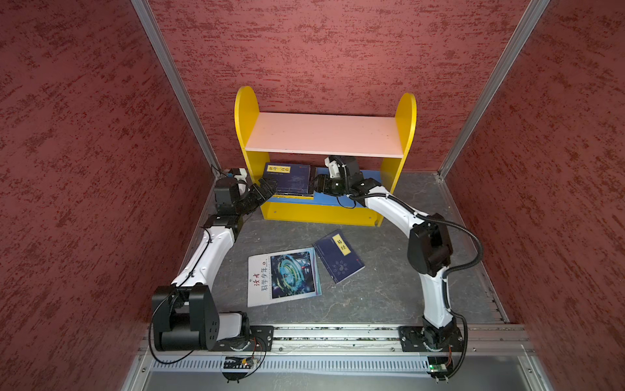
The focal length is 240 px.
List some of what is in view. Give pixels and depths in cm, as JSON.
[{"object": "white science magazine", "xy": [279, 276], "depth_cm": 88.0}]
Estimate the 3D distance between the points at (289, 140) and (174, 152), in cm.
49.5
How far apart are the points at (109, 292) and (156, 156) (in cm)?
43.0
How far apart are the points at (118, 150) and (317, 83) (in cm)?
68.0
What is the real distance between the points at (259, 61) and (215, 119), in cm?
35.1
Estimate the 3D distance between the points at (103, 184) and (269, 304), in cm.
59.9
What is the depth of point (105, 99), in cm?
61.8
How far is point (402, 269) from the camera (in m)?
0.91
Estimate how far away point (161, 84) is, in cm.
84.3
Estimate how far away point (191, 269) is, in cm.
46.4
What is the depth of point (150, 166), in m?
0.78
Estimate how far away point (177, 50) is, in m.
0.84
